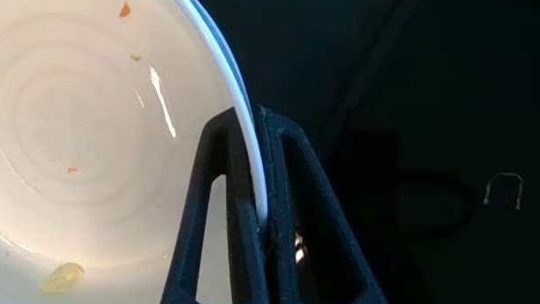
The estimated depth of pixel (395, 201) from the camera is 215 millimetres.
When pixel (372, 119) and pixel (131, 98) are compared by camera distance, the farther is pixel (372, 119).
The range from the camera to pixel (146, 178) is 167 millimetres.
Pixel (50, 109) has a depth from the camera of 165 millimetres.
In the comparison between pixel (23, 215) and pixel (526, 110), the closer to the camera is pixel (23, 215).
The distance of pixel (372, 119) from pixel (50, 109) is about 112 millimetres.
